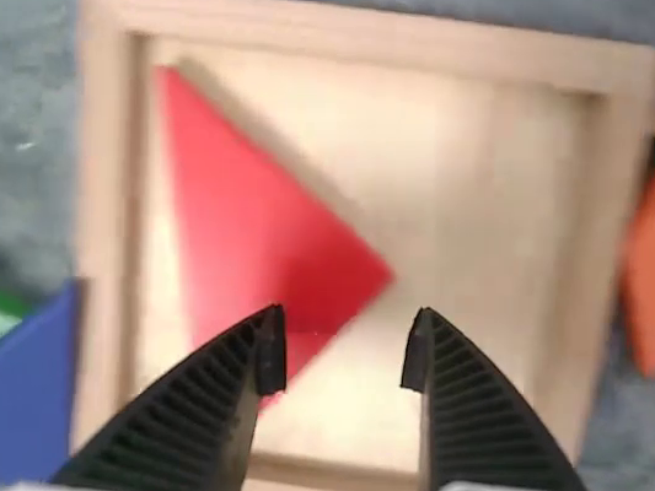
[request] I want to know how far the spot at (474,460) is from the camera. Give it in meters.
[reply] ~0.086 m
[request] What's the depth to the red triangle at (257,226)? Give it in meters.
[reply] ~0.133 m
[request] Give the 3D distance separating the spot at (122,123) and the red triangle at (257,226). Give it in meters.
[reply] ~0.040 m
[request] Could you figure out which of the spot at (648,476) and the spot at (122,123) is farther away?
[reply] the spot at (648,476)
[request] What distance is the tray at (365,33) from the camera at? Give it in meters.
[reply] ~0.122 m
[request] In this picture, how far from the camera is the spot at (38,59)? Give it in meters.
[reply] ~0.140 m
